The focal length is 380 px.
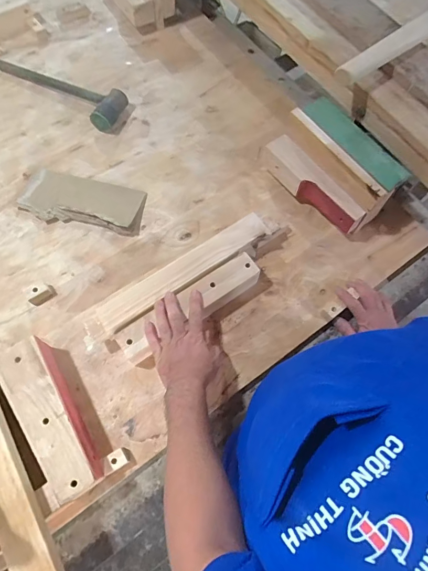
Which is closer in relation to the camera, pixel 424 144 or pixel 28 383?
pixel 28 383

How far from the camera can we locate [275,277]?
73.9cm

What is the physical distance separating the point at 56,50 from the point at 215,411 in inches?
39.42

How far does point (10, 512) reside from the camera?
48.5 cm

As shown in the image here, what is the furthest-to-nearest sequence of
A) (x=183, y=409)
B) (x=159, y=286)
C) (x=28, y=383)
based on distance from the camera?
(x=159, y=286) → (x=28, y=383) → (x=183, y=409)

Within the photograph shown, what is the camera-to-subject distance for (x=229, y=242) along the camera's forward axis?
69.6 centimetres

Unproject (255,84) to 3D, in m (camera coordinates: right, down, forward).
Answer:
(0.102, -0.487, 0.936)

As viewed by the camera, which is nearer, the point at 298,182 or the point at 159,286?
the point at 159,286

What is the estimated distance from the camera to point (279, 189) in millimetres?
813

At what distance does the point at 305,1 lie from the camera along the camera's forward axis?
2.740 ft

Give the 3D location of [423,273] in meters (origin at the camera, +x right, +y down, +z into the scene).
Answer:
(0.432, -0.023, 0.766)

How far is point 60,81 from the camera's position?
92.3cm

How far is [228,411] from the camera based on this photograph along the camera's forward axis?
2.171 feet

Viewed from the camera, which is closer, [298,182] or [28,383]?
[28,383]

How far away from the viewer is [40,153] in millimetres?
860

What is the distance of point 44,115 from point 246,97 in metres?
0.476

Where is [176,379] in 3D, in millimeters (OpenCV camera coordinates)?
(-56, 143, 565)

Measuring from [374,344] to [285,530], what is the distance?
187mm

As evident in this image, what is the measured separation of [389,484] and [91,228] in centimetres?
71.5

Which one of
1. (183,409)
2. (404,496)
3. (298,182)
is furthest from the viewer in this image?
(298,182)

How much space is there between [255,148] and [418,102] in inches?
12.91

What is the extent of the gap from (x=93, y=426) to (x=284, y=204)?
1.875 ft

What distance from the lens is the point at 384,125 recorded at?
28.49 inches
